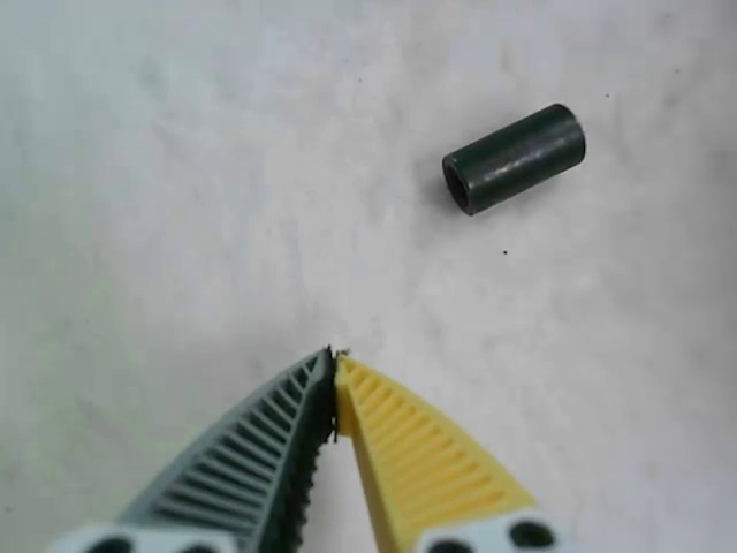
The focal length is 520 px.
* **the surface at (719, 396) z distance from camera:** 137 mm
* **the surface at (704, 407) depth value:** 137 mm
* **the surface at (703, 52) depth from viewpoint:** 154 mm
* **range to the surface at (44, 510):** 148 mm
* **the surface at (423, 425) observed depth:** 104 mm
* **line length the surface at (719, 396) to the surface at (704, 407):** 5 mm
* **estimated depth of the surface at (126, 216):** 164 mm
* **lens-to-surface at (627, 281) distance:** 146 mm
